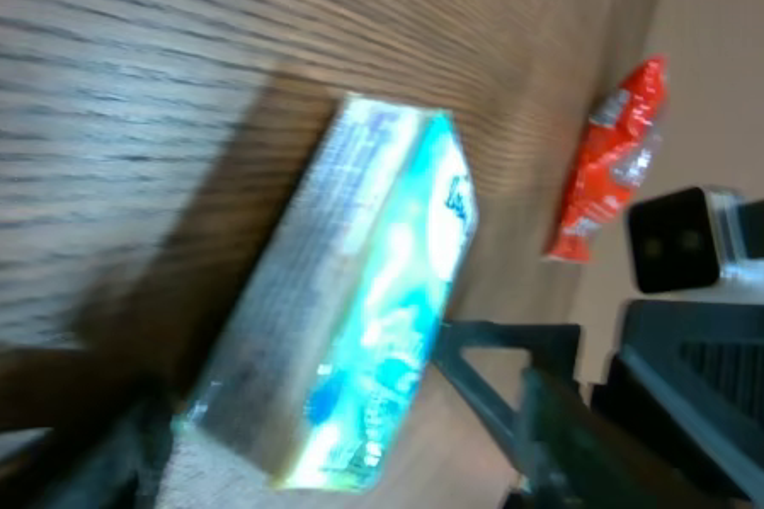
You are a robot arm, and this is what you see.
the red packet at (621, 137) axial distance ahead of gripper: 29.8 cm
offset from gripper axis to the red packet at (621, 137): right 19.5 cm / down 5.6 cm
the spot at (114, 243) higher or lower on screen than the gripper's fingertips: higher
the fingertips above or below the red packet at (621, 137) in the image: below
